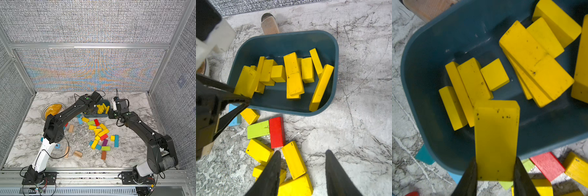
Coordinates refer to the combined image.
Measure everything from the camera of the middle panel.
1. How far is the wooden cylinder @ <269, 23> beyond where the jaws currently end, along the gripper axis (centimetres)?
29.3
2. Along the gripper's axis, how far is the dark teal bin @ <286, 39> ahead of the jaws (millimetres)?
220
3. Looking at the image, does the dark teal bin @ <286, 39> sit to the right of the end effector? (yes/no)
No.
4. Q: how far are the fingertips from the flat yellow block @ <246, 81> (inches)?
5.7
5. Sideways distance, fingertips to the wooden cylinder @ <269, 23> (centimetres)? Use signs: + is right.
-9.7
